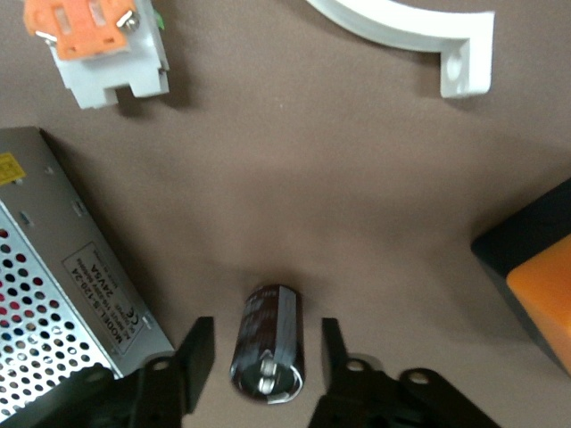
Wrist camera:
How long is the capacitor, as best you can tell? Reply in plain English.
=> 5.2 cm or so.
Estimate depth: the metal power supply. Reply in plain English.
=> Close to 12.8 cm.
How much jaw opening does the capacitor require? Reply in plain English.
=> About 2.7 cm across.
